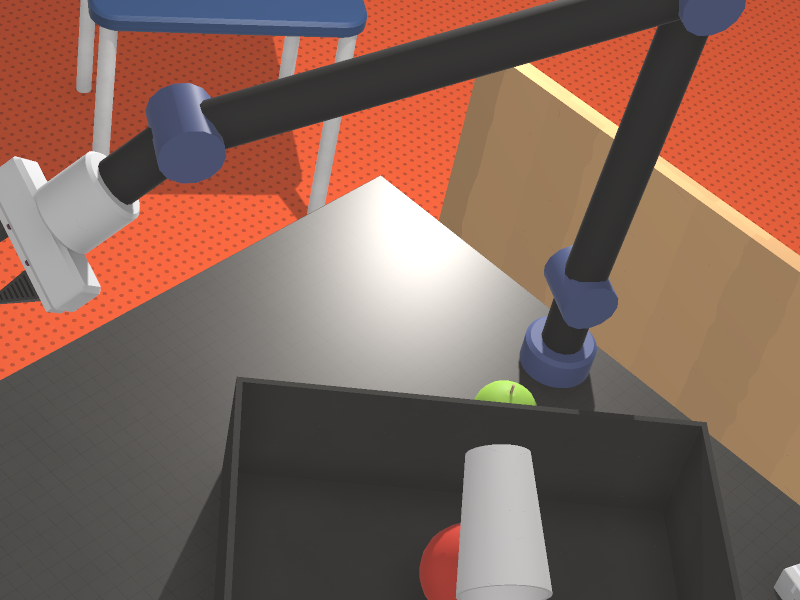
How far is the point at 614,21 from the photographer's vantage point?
1308 mm

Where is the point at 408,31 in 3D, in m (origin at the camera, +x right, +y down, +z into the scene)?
(0.017, -0.551, 3.491)

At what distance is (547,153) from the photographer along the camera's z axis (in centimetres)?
180.4

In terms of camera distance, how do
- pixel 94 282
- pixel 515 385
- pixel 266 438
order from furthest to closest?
1. pixel 515 385
2. pixel 266 438
3. pixel 94 282

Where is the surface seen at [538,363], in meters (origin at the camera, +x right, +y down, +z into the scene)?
(0.130, 0.059, 1.593)

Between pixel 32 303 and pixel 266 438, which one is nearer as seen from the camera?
pixel 266 438

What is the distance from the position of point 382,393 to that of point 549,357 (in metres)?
0.24

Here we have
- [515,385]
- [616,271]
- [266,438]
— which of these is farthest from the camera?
[616,271]

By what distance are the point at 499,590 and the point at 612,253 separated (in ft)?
1.10

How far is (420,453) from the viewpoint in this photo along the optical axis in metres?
1.46

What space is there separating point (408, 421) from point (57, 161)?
1754mm

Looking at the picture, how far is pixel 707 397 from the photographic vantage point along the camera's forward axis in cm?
179.1

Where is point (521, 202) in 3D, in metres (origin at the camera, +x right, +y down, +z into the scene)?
(0.133, -0.107, 1.865)

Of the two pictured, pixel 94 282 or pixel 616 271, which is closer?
pixel 94 282

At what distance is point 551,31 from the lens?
4.275ft

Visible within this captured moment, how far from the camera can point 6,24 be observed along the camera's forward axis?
327.9 cm

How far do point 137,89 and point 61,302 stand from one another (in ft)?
6.41

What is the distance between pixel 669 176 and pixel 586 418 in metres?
0.37

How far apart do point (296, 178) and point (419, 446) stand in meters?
1.71

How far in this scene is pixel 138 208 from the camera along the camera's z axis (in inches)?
52.41

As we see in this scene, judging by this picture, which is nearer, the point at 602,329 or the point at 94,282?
the point at 94,282

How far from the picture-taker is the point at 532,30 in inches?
51.22

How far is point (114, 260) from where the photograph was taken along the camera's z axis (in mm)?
2880
